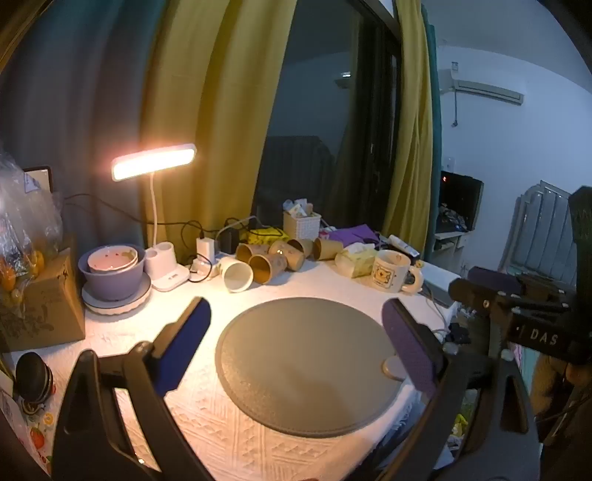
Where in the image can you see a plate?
(117, 305)

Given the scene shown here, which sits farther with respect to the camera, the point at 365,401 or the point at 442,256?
the point at 442,256

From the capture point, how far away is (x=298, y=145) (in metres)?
1.05

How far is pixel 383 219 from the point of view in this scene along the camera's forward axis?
1278 mm

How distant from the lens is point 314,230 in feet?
2.45

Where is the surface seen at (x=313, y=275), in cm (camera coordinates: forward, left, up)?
(60.9, -5.0, -9.6)

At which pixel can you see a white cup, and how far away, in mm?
(238, 274), 499 mm

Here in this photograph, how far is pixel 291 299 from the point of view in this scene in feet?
1.60

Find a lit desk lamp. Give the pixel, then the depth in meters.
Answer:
(154, 160), 0.299 meters

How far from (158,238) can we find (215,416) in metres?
0.42

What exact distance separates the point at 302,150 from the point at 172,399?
43.52 inches

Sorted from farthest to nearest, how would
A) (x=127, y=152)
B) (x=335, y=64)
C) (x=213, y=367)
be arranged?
(x=335, y=64) → (x=127, y=152) → (x=213, y=367)

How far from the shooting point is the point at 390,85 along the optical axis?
1041mm

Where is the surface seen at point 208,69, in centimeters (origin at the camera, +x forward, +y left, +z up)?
(42.8, 22.2, 43.6)

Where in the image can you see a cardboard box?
(44,307)

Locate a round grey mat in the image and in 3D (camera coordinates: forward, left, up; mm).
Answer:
[307,366], at (311, -20, -196)

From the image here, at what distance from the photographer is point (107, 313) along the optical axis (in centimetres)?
30.3

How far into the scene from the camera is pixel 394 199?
1.20 m

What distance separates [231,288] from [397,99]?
132.7 centimetres

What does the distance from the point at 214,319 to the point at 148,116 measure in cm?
42.5

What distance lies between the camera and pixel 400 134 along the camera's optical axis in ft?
3.55

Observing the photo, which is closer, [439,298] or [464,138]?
[439,298]
